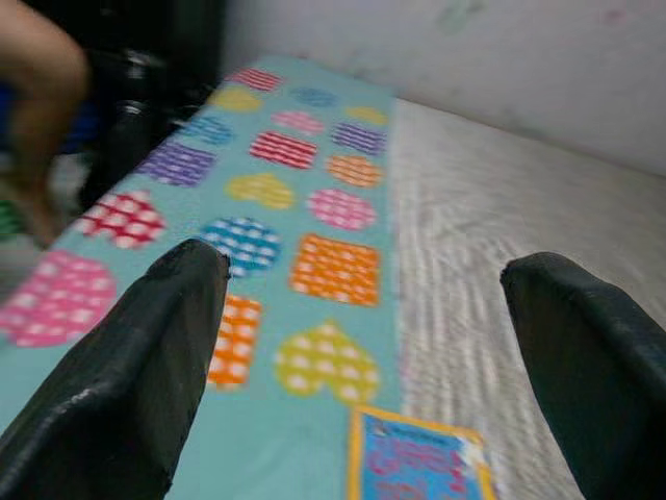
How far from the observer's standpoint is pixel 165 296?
69 millimetres

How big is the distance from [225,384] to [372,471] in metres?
0.170

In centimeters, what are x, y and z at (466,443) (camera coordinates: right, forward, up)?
(14.6, 46.3, -21.3)

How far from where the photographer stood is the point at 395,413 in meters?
0.471

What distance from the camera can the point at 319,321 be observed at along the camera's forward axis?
544mm

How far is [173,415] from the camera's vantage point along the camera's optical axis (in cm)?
7.1

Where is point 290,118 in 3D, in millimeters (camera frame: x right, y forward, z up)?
(-97, 991, 299)

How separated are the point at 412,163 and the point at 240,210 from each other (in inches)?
18.46

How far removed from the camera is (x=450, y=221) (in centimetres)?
82.6

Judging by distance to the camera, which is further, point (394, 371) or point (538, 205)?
point (538, 205)

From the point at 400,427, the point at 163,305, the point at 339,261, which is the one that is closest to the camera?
the point at 163,305

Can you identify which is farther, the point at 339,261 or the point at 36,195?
the point at 36,195

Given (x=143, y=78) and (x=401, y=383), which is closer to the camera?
(x=401, y=383)

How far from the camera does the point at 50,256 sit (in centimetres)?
51.0

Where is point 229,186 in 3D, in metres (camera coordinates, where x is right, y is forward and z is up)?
(-0.174, 0.722, 0.101)

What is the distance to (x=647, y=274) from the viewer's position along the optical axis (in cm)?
85.7

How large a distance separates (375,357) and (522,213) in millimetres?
586

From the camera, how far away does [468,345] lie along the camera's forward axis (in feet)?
1.909

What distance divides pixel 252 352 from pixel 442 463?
0.232 meters

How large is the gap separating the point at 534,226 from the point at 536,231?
0.058ft

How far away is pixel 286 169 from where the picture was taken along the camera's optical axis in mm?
816

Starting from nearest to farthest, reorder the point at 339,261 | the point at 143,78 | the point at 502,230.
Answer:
the point at 339,261 < the point at 502,230 < the point at 143,78

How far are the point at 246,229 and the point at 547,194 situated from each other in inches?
30.50
